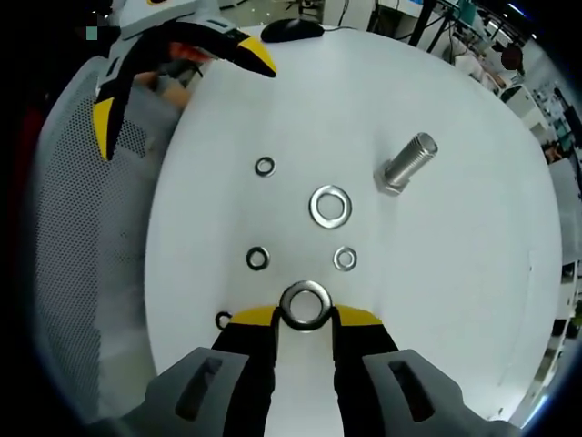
Q: Is the washer at x=328, y=190 small enough across to fit a 0.07 meters opening? Format: JSON
A: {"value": true}
Q: Next, the distance between the washer at x=328, y=190 and the large grey hex-head bolt at x=393, y=175. (Unit: m) Format: JSON
A: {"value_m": 0.057}
